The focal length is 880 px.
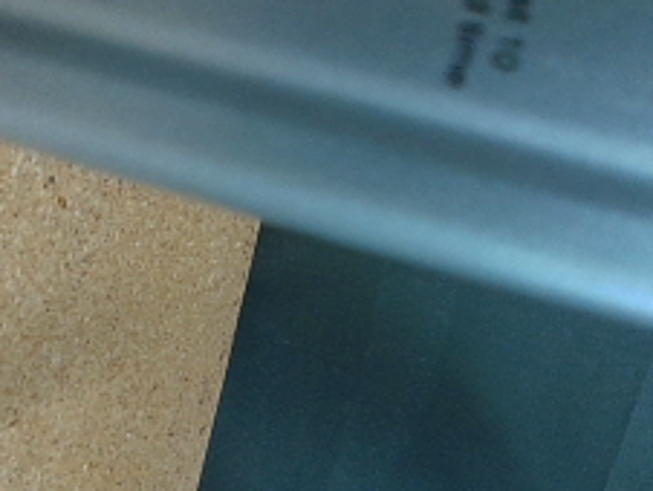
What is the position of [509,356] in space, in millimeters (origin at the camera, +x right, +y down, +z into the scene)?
(86, 52, 412)

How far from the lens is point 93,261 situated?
0.979 ft

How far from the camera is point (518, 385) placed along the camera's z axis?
414mm

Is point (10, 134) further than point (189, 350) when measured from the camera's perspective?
No

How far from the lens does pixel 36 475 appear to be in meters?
0.307

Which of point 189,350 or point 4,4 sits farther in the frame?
point 189,350

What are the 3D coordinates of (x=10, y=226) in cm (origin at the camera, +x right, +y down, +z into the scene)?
(-8.8, -0.5, 25.0)

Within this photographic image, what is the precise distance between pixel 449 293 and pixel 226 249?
0.106 metres

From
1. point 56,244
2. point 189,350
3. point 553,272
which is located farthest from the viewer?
point 189,350

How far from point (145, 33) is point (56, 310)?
0.797ft

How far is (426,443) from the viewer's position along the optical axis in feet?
1.429

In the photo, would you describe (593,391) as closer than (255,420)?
Yes

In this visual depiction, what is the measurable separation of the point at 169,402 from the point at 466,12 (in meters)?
0.365

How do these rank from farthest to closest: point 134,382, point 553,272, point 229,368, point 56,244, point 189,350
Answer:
point 229,368, point 189,350, point 134,382, point 56,244, point 553,272

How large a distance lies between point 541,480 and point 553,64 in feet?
1.303

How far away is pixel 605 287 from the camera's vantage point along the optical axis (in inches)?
2.16

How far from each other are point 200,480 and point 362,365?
4.54 inches

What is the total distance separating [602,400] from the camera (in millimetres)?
401

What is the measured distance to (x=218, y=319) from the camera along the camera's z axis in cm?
42.5

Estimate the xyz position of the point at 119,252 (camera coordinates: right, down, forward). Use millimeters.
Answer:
(-72, 3, 313)

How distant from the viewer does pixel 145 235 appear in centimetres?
32.8

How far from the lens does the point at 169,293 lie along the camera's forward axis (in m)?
0.362

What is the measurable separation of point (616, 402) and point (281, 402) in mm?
166
